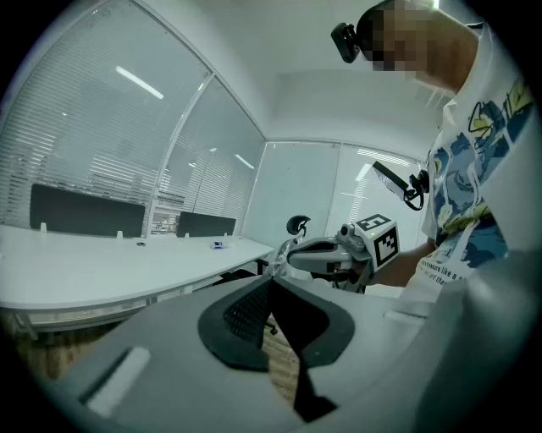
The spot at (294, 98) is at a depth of 1.81 m.
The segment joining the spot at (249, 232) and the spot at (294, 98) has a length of 2.45 m.
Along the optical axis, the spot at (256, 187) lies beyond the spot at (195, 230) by 0.72 m.
